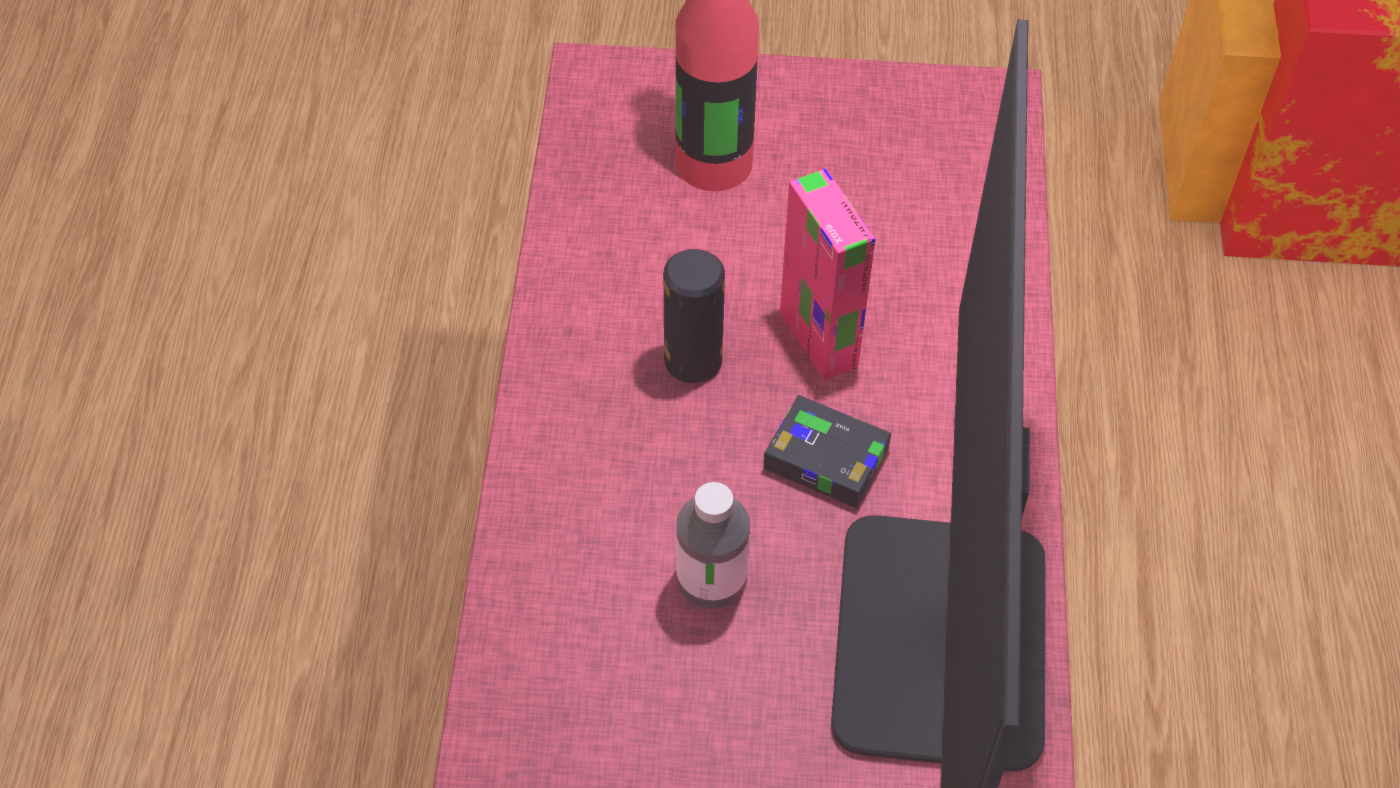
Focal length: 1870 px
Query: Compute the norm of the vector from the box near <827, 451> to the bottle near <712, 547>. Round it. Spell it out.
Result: Eighteen centimetres
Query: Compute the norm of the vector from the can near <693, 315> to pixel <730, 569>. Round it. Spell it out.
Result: Twenty-three centimetres
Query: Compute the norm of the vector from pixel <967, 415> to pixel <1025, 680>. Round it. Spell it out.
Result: Twenty-three centimetres
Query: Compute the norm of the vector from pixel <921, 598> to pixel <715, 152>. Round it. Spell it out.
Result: Forty-nine centimetres
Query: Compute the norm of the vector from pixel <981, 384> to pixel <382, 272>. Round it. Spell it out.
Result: One hundred seventy-six centimetres
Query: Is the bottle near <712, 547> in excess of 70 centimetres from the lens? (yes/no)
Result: Yes
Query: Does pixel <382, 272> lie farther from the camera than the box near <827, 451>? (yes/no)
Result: Yes
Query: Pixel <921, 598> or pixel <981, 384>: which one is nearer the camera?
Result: Pixel <981, 384>
